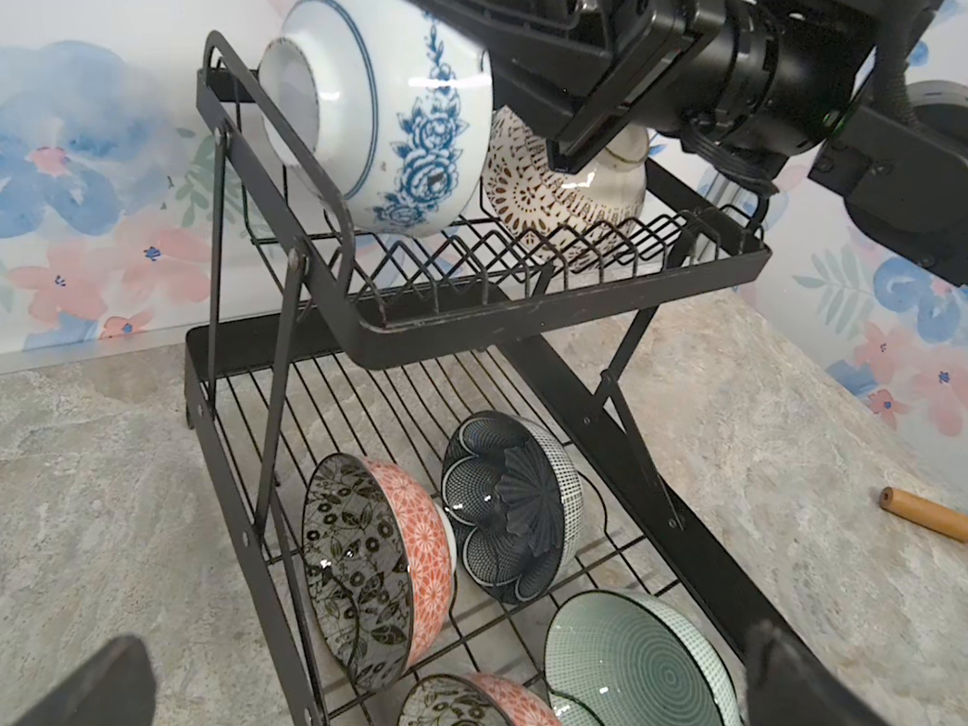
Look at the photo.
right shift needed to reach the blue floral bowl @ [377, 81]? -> nope
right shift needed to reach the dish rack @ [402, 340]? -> nope
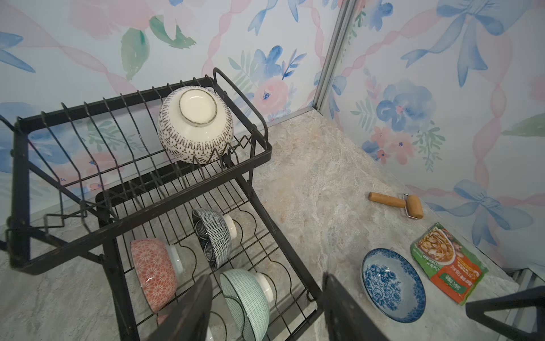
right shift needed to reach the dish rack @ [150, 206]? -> nope
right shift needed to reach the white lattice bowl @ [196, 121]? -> nope
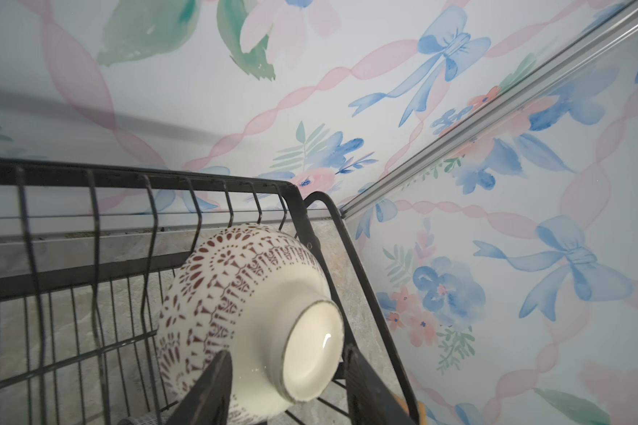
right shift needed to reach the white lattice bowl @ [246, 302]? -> nope
